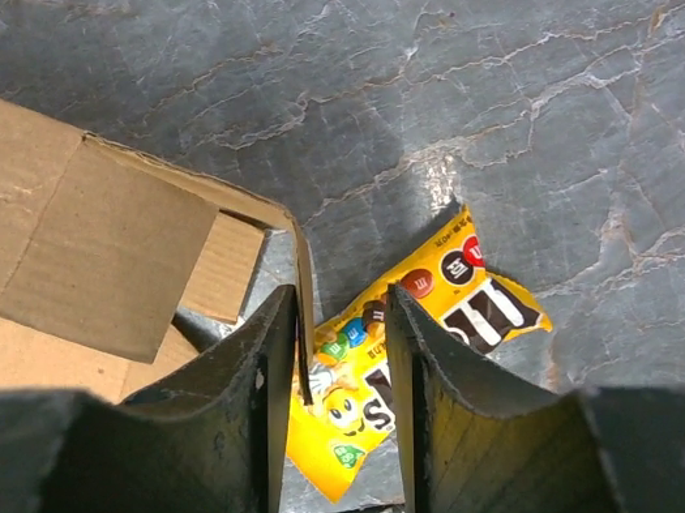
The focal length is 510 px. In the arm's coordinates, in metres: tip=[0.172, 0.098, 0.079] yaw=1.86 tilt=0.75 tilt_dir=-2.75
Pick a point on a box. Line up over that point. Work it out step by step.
Box: pixel (72, 240)
Going straight down, the gripper lands at: (355, 257)
Offset right in the image ≈ -0.066 m
Offset up in the image ≈ 0.021 m
Image right, in the arm's axes = (cos(yaw), sin(yaw)) = (cos(1.86), sin(1.86)) = (-0.285, 0.958)
Image up, in the arm's axes = (-sin(yaw), cos(yaw)) = (-0.958, -0.285)
Move = offset right · image right + offset up · image up = -0.066 · (-0.285, 0.958) + 0.021 · (-0.958, -0.285) = (-0.001, -0.069) m
New position = tip + move = (0.172, 0.098) + (-0.001, -0.069) = (0.171, 0.029) m
Distance to move = √((-0.001)² + (-0.069)²) = 0.069 m
Already lined up (within 0.02 m)? 0.069 ≥ 0.02, so no
